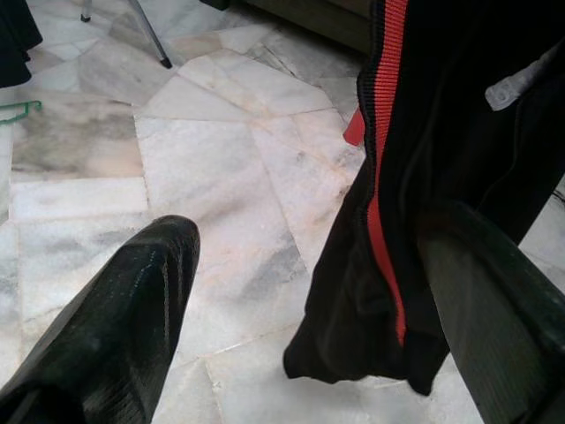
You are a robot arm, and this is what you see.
How far is pixel (145, 245) from where the picture was taken? 7.3 cm
Which has more distance from the camera: pixel (473, 372) or pixel (290, 240)? pixel (290, 240)
How far is pixel (380, 396) from where the picture was taken? 71.4 cm
Can you tell me whether pixel (218, 221) or pixel (63, 88) is closer to the camera? pixel (218, 221)
What's the distance to pixel (15, 102) from the camera position? 100.1 cm
Please compute the straight-line distance between pixel (63, 88) and pixel (15, 102). 12.9 cm
